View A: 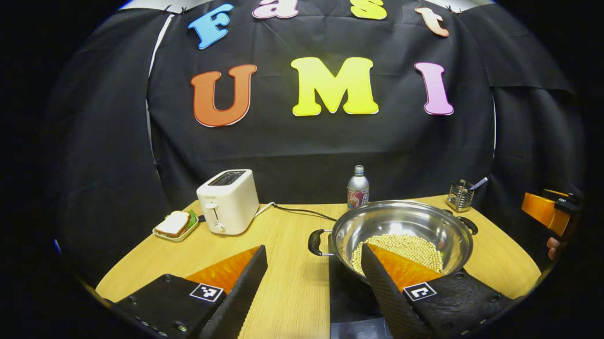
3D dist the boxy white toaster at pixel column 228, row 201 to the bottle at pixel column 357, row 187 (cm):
34.2
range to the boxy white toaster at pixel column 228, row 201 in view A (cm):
45.1
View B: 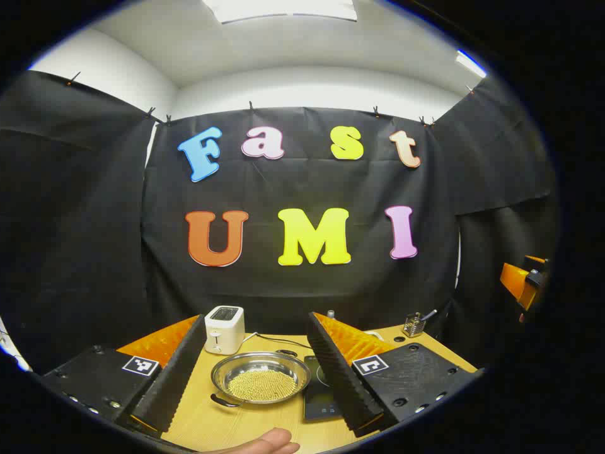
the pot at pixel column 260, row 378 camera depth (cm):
41.9
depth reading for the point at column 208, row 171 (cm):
91.2
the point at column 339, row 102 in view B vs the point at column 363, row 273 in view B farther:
point at column 339, row 102 in view B
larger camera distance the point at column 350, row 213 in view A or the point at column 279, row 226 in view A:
point at column 279, row 226 in view A
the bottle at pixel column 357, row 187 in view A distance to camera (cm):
46.6
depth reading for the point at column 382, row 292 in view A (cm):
7.4
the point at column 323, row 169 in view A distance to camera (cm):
74.9
